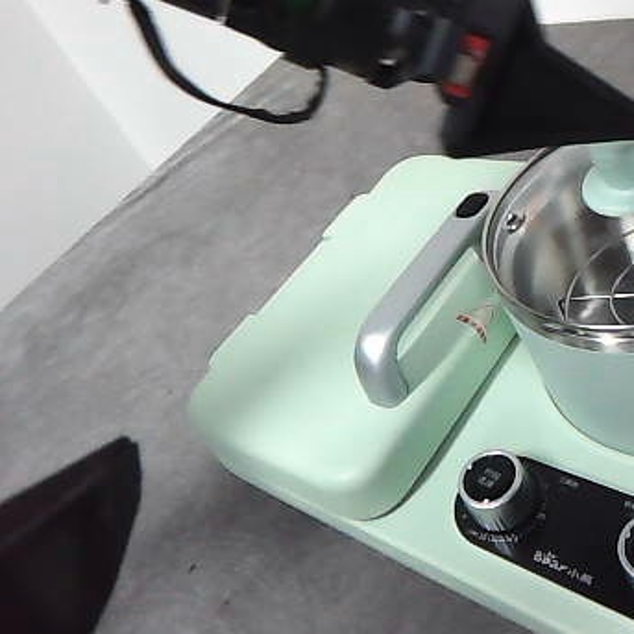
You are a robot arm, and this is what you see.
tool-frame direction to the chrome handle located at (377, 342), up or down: Down.
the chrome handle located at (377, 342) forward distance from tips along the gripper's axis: 287 millimetres.
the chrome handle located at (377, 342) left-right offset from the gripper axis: Left 26 millimetres.
